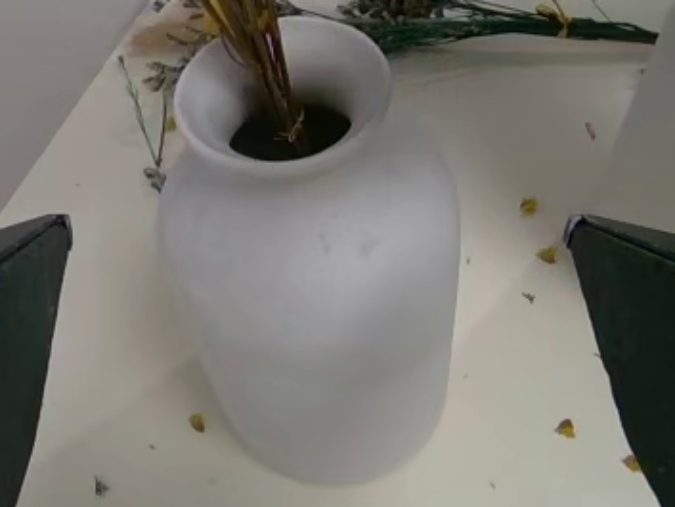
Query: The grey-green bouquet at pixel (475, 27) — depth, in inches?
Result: Roughly 14.1 inches.
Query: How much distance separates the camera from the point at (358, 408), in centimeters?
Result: 21.1 centimeters, roughly.
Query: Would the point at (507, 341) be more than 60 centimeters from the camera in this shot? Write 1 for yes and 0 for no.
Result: 0
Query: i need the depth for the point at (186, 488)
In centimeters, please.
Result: Maybe 25.4 centimeters.
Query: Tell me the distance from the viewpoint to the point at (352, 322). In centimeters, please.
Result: Maybe 18.0 centimeters.
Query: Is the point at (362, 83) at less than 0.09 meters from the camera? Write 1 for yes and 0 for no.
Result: 0
